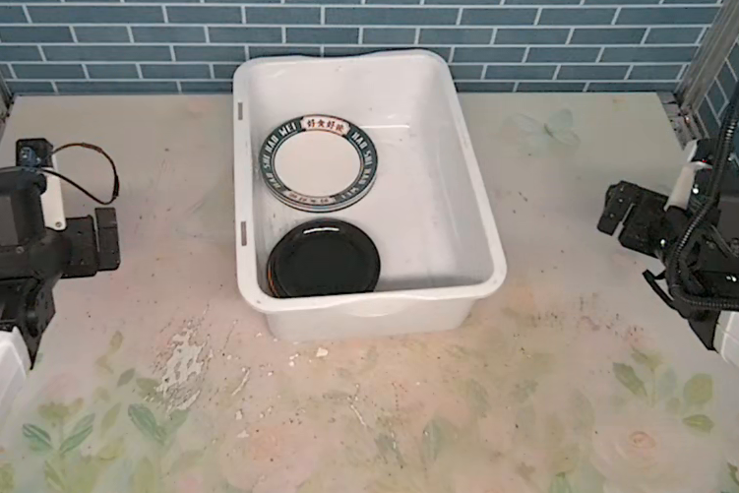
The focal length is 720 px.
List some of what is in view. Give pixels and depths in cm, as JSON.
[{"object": "green rimmed white plate", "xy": [314, 162], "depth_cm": 111.7}]
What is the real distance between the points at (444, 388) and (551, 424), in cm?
13.4
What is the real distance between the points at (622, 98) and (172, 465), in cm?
92.8
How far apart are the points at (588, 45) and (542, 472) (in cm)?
68.2
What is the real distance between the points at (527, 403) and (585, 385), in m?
0.081
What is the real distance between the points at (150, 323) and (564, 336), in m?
0.554
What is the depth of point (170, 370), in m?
0.926
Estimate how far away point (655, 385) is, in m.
0.919
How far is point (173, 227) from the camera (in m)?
1.064
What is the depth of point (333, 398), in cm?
90.4
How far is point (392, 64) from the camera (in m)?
1.111
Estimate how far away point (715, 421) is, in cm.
88.7
